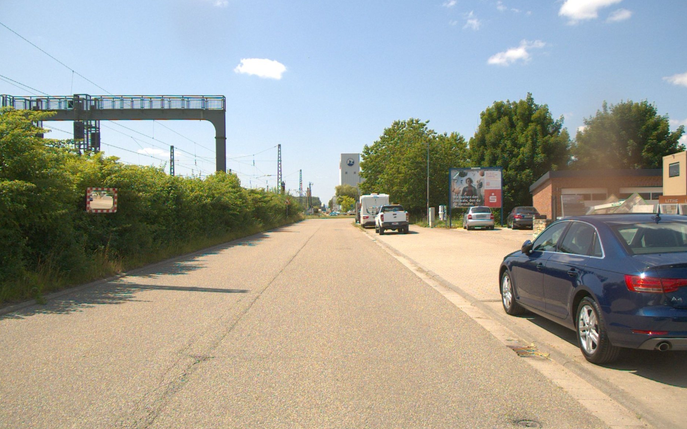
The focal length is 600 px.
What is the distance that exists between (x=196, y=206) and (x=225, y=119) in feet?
75.6

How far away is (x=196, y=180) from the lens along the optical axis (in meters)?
28.6

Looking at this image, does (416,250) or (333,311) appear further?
(416,250)

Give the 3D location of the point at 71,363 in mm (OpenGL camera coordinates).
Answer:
(-2672, -1400, -5870)

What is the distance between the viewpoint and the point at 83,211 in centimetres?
1405

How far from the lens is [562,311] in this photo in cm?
672

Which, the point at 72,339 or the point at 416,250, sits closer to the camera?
the point at 72,339

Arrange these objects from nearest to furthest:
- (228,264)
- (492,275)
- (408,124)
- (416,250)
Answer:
(492,275)
(228,264)
(416,250)
(408,124)

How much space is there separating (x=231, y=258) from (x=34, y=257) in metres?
7.77

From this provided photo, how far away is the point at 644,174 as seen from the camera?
34999mm

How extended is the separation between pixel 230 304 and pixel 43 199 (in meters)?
4.16

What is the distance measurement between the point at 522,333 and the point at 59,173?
8.40m

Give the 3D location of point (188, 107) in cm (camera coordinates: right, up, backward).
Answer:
(-1151, 763, -4436)

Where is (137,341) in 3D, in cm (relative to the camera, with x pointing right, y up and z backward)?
(-236, -139, -684)

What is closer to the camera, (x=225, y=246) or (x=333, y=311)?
(x=333, y=311)

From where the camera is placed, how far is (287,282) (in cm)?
1260

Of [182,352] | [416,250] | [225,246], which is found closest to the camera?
[182,352]

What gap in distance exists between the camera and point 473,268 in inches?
591

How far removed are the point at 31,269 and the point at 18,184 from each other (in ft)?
4.92

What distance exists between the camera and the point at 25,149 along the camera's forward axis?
1008cm

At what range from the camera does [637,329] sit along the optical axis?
17.2 feet

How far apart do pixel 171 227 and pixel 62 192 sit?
851 cm

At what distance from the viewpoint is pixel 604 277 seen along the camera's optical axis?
5855 millimetres
